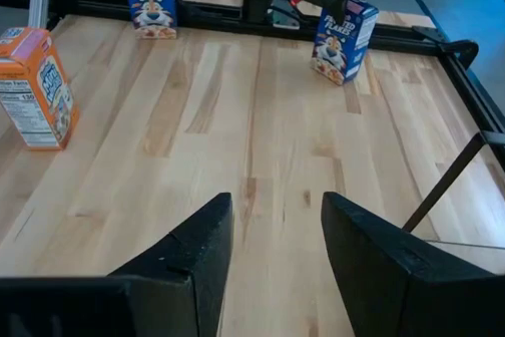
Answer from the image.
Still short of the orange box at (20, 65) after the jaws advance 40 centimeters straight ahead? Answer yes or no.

No

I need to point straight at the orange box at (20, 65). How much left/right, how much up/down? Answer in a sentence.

It needs 23.3 centimeters left and 2.8 centimeters up.

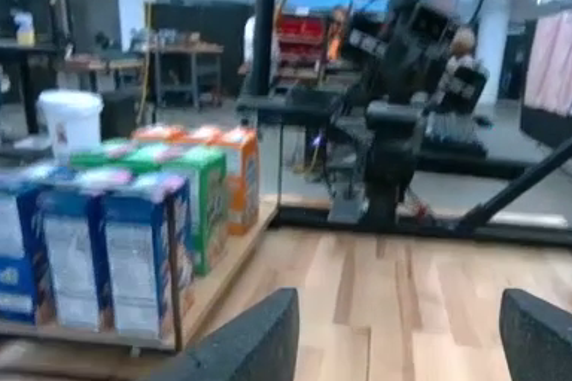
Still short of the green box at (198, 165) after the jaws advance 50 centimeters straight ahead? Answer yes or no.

No

